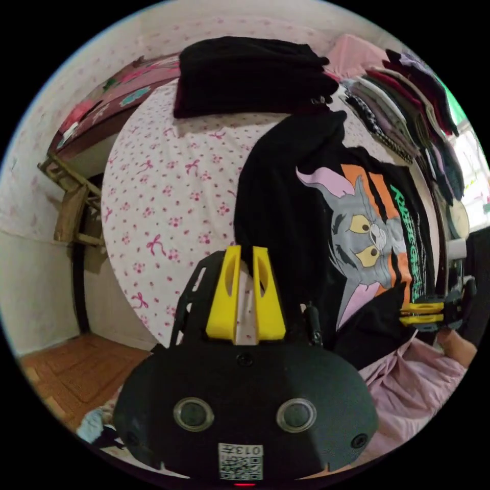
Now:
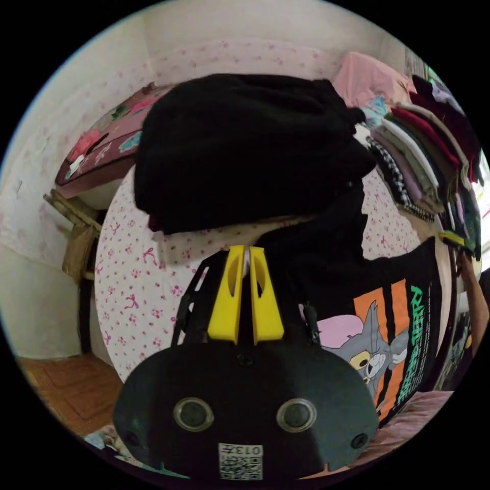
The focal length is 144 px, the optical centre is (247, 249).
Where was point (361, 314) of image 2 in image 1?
[349, 180]
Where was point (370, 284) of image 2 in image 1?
[351, 162]
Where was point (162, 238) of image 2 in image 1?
[181, 123]
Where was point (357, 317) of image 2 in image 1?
[346, 180]
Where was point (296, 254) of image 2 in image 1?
[286, 125]
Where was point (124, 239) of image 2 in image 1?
[143, 132]
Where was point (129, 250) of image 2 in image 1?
[148, 136]
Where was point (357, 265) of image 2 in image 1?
[336, 143]
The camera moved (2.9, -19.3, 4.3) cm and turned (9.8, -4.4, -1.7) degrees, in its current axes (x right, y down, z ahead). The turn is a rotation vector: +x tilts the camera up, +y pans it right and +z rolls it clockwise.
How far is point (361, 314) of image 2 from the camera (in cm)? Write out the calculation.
Same point in image 1: (349, 180)
Lens distortion: too large to triangulate
Depth ≈ 17.3 cm
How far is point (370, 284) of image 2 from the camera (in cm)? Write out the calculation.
Same point in image 1: (351, 162)
Lens distortion: too large to triangulate
Depth ≈ 18.4 cm
